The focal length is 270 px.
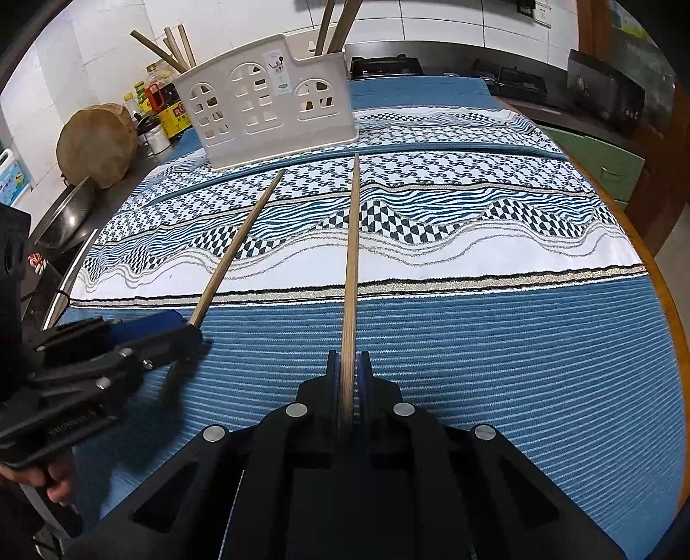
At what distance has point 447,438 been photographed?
6.5cm

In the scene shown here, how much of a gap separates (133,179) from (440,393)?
790mm

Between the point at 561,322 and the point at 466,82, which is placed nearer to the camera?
the point at 561,322

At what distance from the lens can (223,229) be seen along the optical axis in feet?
0.70

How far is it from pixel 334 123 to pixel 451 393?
0.27 meters

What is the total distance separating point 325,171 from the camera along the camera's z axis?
0.23 metres

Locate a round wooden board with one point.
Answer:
(97,147)

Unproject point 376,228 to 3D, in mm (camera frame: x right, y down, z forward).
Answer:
(22, -44, 176)

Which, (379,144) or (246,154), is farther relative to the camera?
(246,154)

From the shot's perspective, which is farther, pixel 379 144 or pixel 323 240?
pixel 379 144

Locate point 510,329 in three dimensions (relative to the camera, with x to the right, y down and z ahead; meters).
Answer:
(0.091, 0.020, 0.123)

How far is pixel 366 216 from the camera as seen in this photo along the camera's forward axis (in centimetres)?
18.5

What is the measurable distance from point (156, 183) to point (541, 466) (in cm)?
54.7

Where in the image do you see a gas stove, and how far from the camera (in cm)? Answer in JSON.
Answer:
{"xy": [386, 66], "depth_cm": 53.6}

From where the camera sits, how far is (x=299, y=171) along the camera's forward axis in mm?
244

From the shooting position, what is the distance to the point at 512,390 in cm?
10.6

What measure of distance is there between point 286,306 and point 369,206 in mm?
95

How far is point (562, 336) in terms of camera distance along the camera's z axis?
11.3 cm

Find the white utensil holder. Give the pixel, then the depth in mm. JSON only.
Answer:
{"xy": [269, 107], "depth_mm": 219}

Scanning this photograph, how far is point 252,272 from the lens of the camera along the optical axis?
177mm
